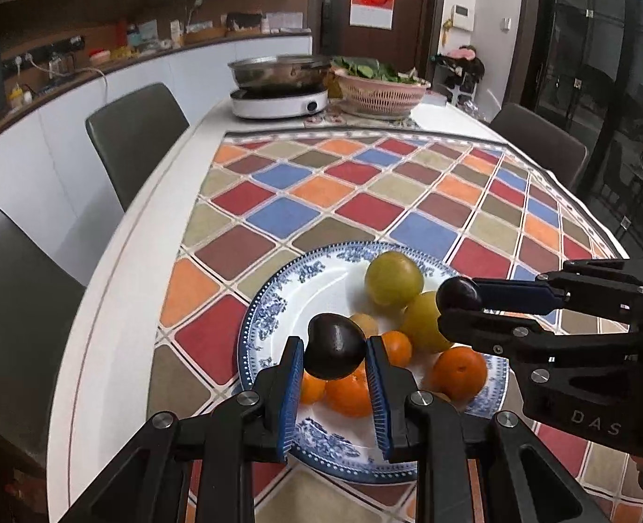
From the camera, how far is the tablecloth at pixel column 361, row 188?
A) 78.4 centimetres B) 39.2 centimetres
B

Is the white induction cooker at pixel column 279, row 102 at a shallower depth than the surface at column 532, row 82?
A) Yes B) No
A

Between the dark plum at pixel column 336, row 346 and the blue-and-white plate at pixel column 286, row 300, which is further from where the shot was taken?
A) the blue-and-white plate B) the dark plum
A

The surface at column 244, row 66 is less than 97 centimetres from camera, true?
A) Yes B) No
A

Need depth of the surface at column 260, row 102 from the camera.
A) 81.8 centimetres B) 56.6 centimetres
B

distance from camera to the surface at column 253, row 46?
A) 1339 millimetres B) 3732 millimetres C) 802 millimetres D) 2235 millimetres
A

